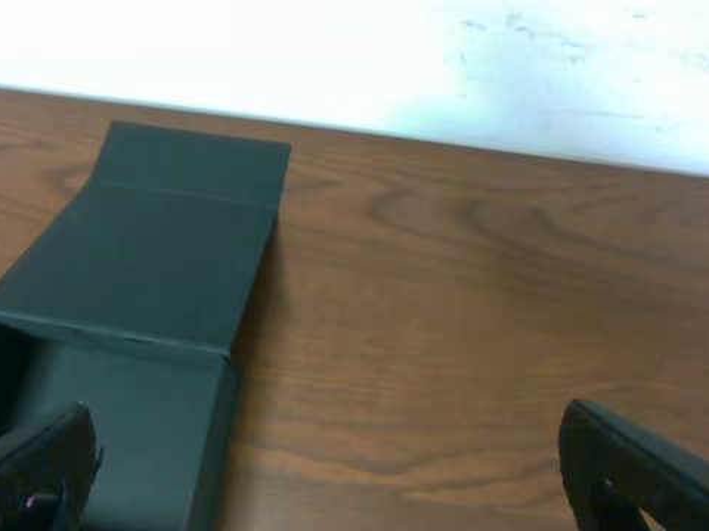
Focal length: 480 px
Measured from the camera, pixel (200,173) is 488 mm away.
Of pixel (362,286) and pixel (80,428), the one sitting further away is pixel (362,286).
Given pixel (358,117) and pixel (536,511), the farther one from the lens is pixel (358,117).
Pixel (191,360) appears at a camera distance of 379 mm.
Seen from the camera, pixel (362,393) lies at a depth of 424 mm.
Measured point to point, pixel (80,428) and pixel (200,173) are 434 mm apart.
